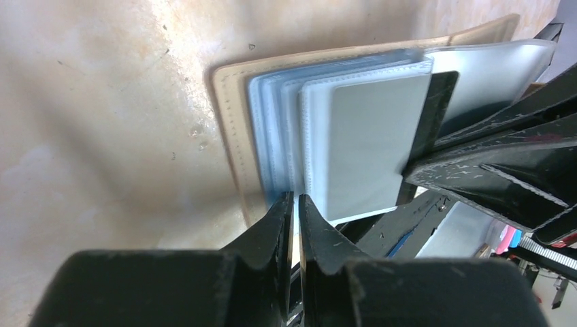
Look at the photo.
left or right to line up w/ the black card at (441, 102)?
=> Right
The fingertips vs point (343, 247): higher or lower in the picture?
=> Higher
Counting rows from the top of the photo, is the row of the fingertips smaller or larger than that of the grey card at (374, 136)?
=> Larger
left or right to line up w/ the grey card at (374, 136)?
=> Right
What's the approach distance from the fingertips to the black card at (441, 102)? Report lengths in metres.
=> 0.023 metres
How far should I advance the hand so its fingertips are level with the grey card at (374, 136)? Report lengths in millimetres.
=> 14 millimetres
